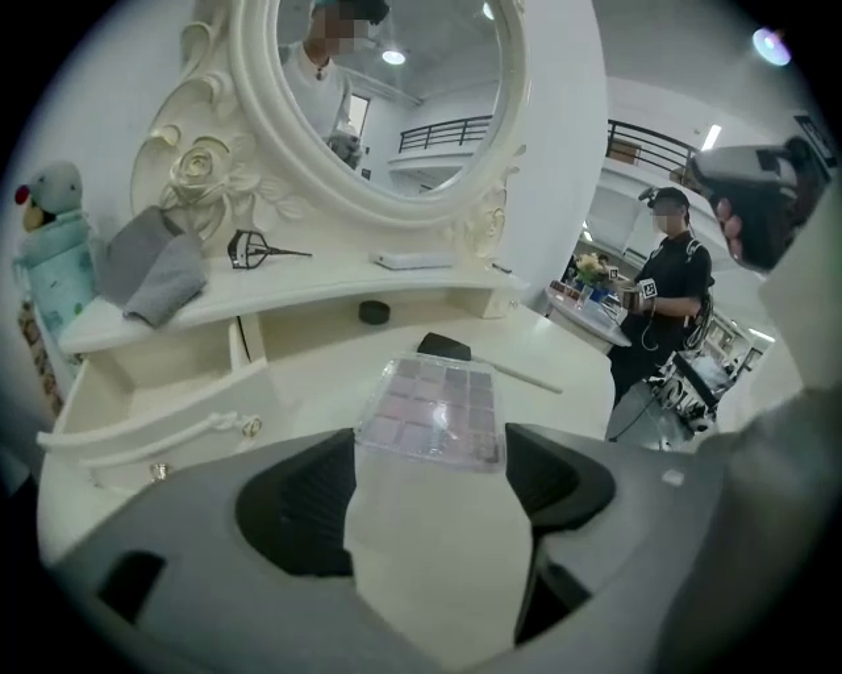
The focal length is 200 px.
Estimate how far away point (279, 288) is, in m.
0.136
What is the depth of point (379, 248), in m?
0.290
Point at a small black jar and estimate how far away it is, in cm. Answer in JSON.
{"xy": [374, 312], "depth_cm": 29.5}
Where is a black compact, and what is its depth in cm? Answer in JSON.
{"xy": [442, 345], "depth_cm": 26.2}
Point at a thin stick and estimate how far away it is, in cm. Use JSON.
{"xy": [526, 378], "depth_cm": 27.6}
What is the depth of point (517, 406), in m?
0.225
